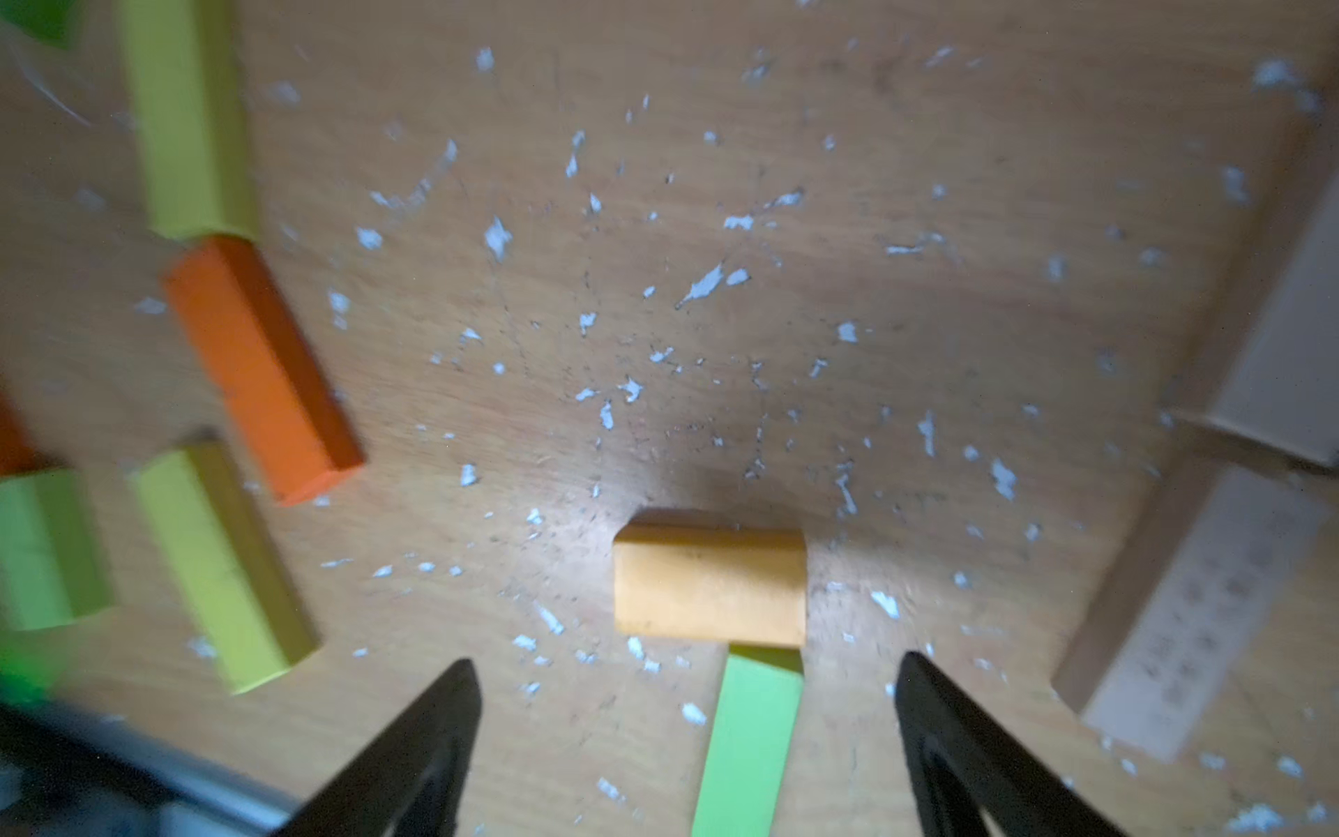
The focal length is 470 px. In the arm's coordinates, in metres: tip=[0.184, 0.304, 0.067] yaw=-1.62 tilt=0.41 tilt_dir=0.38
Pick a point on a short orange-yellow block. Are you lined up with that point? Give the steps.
Short orange-yellow block: at (709, 584)
Where the gripper would land: (709, 579)
Gap right in the picture ≈ 0.000 m
Gap up in the picture ≈ -0.001 m
Picture right, in the arm's axes = (cos(yaw), sin(yaw)) = (cos(-1.62), sin(-1.62)) = (-0.049, -0.999)
Picture up, in the arm's axes = (-sin(yaw), cos(yaw)) = (0.999, -0.049)
Move = gap right × picture right + gap up × picture up = 0.000 × (-0.049, -0.999) + (-0.001) × (0.999, -0.049) = (-0.001, 0.000) m
Target = tip + move = (0.184, 0.304) + (-0.001, 0.000) = (0.183, 0.304) m
Distance to move = √((-0.001)² + 0.000²) = 0.001 m
Lined up (within 0.02 m)? 0.001 < 0.02, so yes
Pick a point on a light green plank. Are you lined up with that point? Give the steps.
Light green plank: at (750, 740)
Where the gripper would land: (709, 579)
Gap right in the picture ≈ 0.013 m
Gap up in the picture ≈ -0.050 m
Picture right, in the arm's axes = (cos(yaw), sin(yaw)) = (cos(-1.62), sin(-1.62)) = (-0.049, -0.999)
Picture up, in the arm's axes = (-sin(yaw), cos(yaw)) = (0.999, -0.049)
Move = gap right × picture right + gap up × picture up = 0.013 × (-0.049, -0.999) + (-0.050) × (0.999, -0.049) = (-0.051, -0.011) m
Target = tip + move = (0.184, 0.304) + (-0.051, -0.011) = (0.133, 0.293) m
Distance to move = √((-0.051)² + (-0.011)²) = 0.052 m
Lined up (within 0.02 m)? 0.052 ≥ 0.02, so no
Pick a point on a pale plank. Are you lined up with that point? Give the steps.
Pale plank: at (1194, 616)
Where the gripper would land: (709, 579)
Gap right in the picture ≈ 0.127 m
Gap up in the picture ≈ -0.001 m
Picture right, in the arm's axes = (cos(yaw), sin(yaw)) = (cos(-1.62), sin(-1.62)) = (-0.049, -0.999)
Picture up, in the arm's axes = (-sin(yaw), cos(yaw)) = (0.999, -0.049)
Move = gap right × picture right + gap up × picture up = 0.127 × (-0.049, -0.999) + (-0.001) × (0.999, -0.049) = (-0.007, -0.127) m
Target = tip + move = (0.184, 0.304) + (-0.007, -0.127) = (0.177, 0.177) m
Distance to move = √((-0.007)² + (-0.127)²) = 0.127 m
Lined up (within 0.02 m)? 0.127 ≥ 0.02, so no
